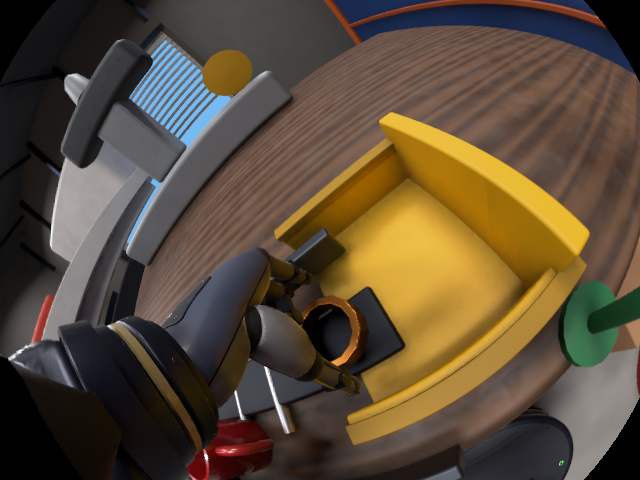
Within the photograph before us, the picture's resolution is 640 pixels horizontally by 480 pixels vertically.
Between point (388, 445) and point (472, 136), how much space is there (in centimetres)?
35.8

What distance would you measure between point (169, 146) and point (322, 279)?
96.4 cm

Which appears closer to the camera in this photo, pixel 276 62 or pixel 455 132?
pixel 455 132

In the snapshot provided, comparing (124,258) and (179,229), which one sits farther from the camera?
(124,258)

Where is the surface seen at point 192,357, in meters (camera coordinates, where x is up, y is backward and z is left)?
(-0.040, -0.057, 0.044)

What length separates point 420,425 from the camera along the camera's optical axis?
11.5 centimetres

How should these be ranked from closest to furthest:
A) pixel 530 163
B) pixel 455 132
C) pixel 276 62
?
pixel 530 163 → pixel 455 132 → pixel 276 62

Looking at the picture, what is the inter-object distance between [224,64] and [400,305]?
36.57 inches

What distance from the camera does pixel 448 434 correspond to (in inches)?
3.85

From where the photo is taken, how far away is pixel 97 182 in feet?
5.726

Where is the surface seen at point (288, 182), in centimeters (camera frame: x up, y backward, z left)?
(11.3, -40.8, 6.2)

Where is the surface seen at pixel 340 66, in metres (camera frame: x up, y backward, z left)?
(0.748, -0.713, -0.088)

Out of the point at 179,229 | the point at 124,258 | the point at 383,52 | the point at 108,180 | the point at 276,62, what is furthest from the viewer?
the point at 124,258

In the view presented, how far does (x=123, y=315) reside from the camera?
1.062 meters

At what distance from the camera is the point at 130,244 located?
84.2cm

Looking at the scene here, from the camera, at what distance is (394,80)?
0.396 metres

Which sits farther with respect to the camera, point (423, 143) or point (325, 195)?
point (325, 195)

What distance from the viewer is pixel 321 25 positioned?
8.242ft

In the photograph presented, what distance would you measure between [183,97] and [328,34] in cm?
294.9

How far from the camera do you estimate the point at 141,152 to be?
2.250 ft

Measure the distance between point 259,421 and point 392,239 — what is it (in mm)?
271

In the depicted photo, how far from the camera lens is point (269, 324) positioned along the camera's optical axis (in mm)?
90

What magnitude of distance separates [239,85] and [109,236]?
65.40 inches
